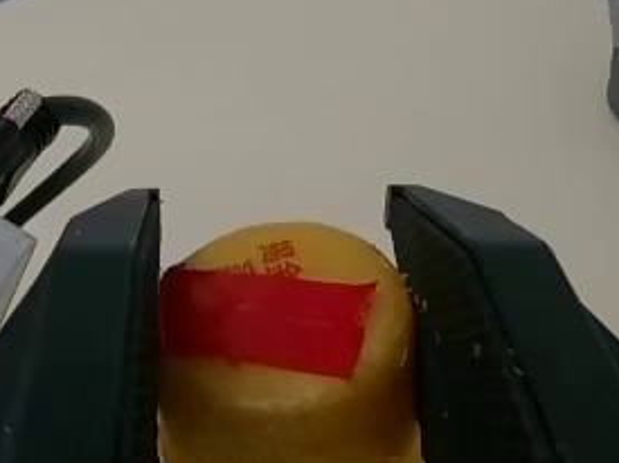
distance camera the yellow cap @ x=282, y=380
[1] 0.04 m
[2] 0.08 m

[2] 0.08 m

For the log: distance between the yellow cap @ x=282, y=380 and the surface at x=359, y=457? No need to be exact.

0.01 m

Is it the case that the surface at x=239, y=248 is closer to the camera than the surface at x=109, y=311?
[1] Yes
[2] No

[2] No

Depth to the surface at x=354, y=336, please.
[1] 0.04 m
[2] 0.09 m

[2] 0.09 m

Camera-to-surface at x=505, y=232 range?
[1] 0.09 m
[2] 0.15 m
[3] 0.05 m

[1] 0.09 m

